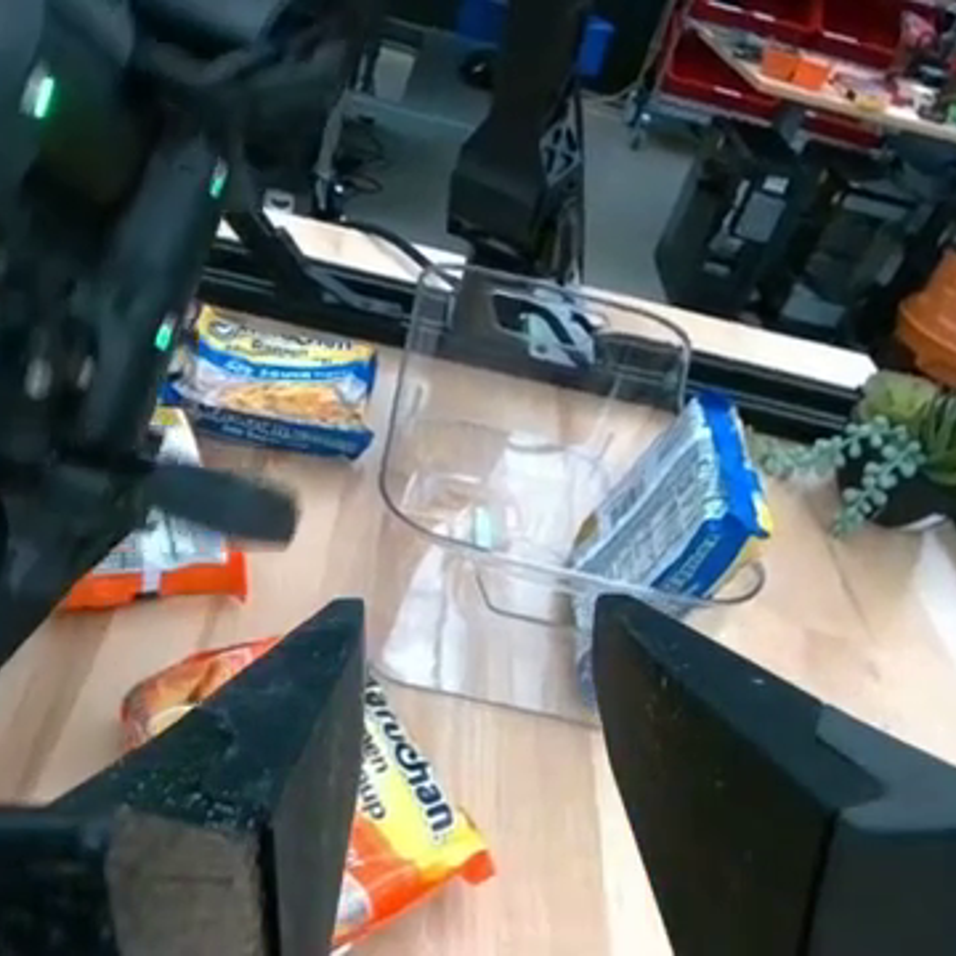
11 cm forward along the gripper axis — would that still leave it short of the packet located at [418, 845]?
yes
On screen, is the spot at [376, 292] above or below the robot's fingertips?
above
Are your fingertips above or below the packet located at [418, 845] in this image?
above
